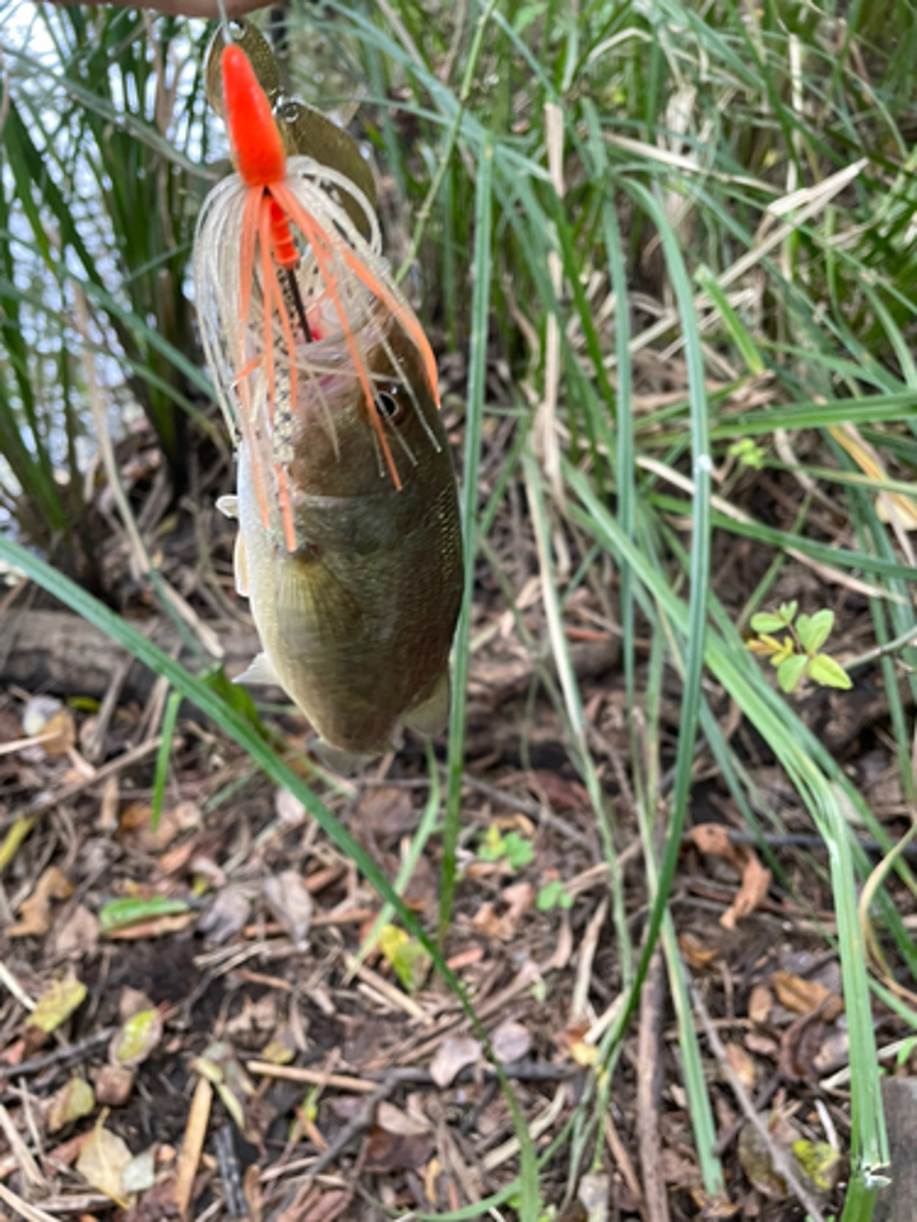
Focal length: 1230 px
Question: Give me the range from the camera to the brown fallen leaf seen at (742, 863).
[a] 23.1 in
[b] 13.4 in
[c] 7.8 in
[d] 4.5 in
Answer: [a]

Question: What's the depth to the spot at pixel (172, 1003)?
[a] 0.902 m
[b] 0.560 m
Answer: [b]

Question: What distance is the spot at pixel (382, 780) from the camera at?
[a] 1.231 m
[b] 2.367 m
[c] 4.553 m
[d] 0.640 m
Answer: [d]

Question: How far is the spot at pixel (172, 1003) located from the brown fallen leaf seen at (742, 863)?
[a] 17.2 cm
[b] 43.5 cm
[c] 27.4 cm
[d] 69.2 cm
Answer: [c]

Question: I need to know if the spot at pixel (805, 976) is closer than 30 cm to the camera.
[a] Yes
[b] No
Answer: [b]

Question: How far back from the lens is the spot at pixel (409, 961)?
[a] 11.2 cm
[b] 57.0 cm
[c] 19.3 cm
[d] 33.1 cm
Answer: [b]

